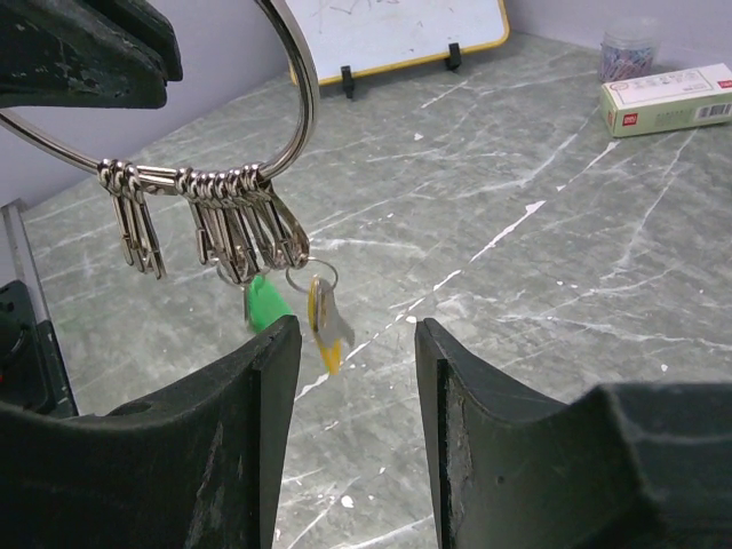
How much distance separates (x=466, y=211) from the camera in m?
0.432

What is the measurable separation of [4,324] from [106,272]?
0.331 ft

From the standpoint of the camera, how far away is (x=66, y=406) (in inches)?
14.62

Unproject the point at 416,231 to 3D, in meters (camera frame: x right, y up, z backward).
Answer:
(0.040, 0.038, -0.427)

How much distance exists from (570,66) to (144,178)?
0.587 m

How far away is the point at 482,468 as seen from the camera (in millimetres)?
73

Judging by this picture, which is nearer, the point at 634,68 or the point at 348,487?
the point at 348,487

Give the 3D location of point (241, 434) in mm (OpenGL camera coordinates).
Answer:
(-27, -33, -92)

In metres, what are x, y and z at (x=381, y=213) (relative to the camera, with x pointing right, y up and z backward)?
(0.007, 0.058, -0.453)

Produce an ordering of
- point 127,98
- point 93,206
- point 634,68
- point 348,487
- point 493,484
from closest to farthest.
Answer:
point 493,484 → point 127,98 → point 348,487 → point 634,68 → point 93,206

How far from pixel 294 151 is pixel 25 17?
0.056 m

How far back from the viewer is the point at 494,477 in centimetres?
6.6

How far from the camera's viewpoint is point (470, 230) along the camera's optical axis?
0.414 meters

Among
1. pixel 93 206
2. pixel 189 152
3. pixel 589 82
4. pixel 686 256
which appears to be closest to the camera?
pixel 686 256

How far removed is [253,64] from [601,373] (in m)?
0.670

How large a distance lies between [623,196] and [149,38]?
0.415m

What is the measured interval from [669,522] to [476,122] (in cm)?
53.7

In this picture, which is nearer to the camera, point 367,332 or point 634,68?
point 367,332

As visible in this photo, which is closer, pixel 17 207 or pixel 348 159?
pixel 348 159

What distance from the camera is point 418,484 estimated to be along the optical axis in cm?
28.0

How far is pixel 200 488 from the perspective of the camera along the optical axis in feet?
0.239

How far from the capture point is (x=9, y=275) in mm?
511

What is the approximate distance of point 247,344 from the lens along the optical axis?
118 millimetres
